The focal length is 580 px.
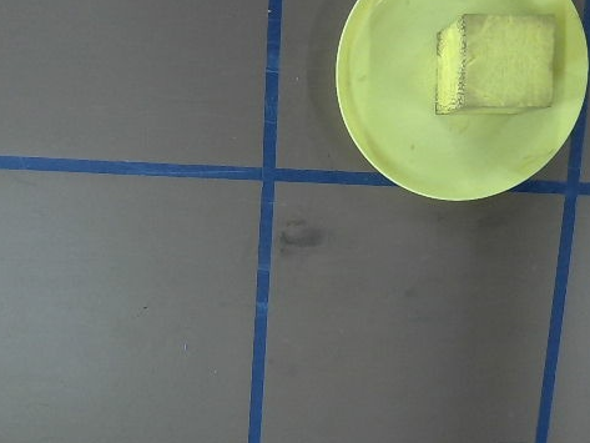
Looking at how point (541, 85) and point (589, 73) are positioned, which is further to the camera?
point (589, 73)

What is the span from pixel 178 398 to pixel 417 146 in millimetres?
276

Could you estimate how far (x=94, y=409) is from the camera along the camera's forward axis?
45.8 centimetres

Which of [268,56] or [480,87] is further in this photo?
[268,56]

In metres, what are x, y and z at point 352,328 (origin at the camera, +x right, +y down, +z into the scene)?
(0.046, 0.086, 0.463)

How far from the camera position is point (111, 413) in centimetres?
45.9

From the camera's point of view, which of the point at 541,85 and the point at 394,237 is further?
the point at 394,237

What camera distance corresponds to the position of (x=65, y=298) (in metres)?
0.447

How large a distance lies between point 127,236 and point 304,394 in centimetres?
19.1

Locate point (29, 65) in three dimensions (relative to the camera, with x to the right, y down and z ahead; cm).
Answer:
(-19.9, -11.7, 42.9)

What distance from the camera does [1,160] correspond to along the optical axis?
434 mm

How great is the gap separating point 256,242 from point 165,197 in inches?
3.10

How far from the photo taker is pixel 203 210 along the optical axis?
0.447 metres

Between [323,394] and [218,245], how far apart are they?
5.89 inches

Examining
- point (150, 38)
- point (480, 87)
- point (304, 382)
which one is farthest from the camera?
point (304, 382)

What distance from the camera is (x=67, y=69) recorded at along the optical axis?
1.413 ft

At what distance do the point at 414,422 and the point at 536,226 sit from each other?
187mm

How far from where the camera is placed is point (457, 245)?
0.461 m

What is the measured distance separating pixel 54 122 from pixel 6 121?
3.6 cm

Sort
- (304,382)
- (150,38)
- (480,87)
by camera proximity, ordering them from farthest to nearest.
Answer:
(304,382)
(150,38)
(480,87)

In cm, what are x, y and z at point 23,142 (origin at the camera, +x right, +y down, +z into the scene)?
(-20.7, -6.0, 43.4)

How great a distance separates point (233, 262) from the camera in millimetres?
452

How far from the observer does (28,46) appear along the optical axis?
42.8 cm
